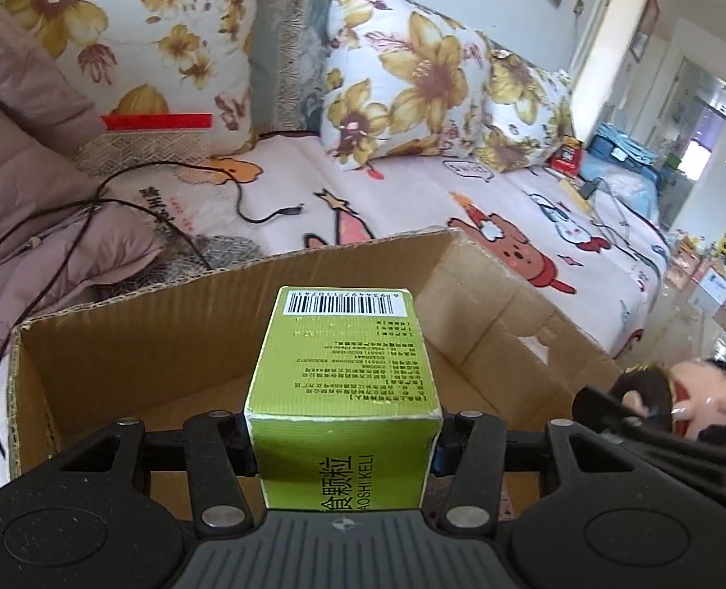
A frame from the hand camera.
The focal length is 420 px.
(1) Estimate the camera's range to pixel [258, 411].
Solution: ~0.100 m.
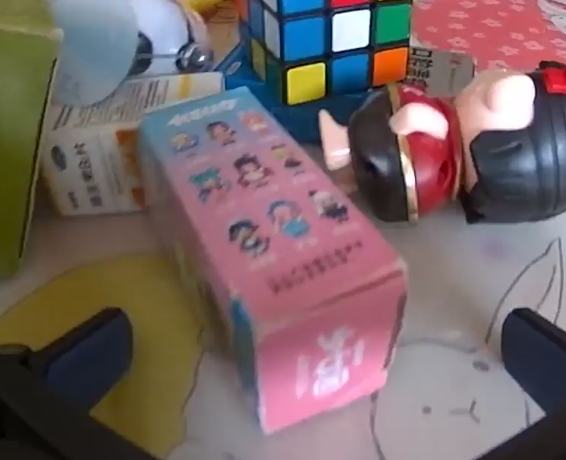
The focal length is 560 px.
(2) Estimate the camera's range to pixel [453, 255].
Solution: ~0.165 m.
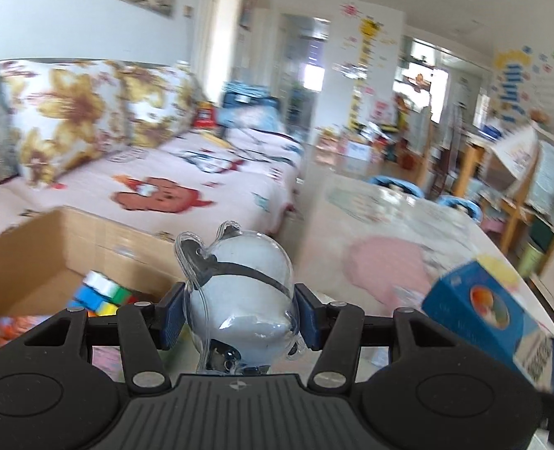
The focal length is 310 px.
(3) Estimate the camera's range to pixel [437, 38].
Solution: ~3.404 m.
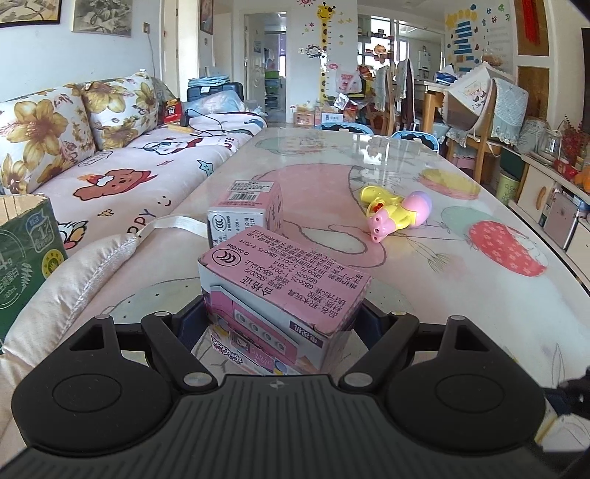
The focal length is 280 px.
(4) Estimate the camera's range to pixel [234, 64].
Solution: ~3.074 m.
